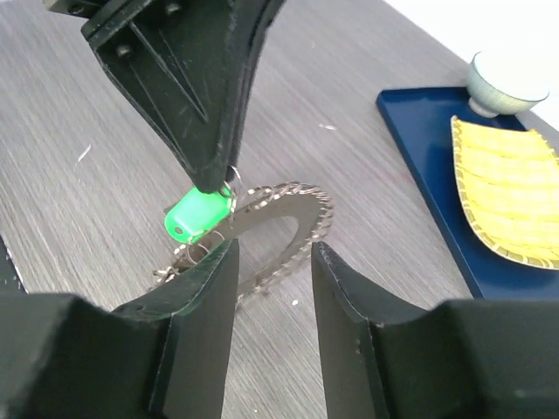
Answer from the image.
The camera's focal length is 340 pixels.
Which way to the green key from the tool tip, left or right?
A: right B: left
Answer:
B: left
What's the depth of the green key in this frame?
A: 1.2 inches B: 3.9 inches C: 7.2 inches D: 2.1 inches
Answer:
C: 7.2 inches
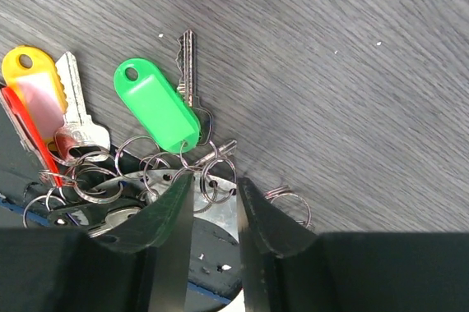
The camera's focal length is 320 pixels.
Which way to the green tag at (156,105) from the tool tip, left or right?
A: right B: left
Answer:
B: left
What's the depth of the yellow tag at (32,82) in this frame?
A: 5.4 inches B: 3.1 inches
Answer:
A: 5.4 inches
